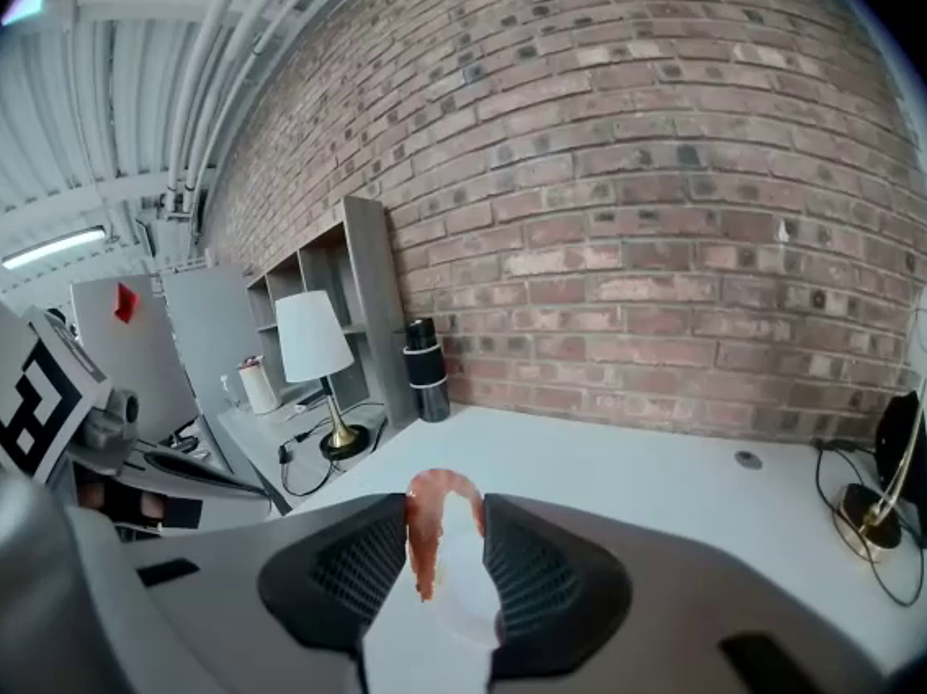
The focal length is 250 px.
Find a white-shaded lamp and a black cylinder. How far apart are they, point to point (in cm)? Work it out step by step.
White-shaded lamp: at (314, 351), depth ≈ 46.1 cm
Black cylinder: at (427, 371), depth ≈ 55.2 cm
Difference across the image ≈ 22.6 cm
Depth difference = 55.2 - 46.1 = 9.1 cm
Straight-line distance = √(difference across the image² + depth difference²) = √(22.6² + 9.1²) = 24.4 cm
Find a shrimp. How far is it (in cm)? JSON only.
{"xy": [427, 490], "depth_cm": 11.2}
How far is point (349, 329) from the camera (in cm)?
62.8
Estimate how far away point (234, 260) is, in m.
1.452
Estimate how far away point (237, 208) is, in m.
1.168
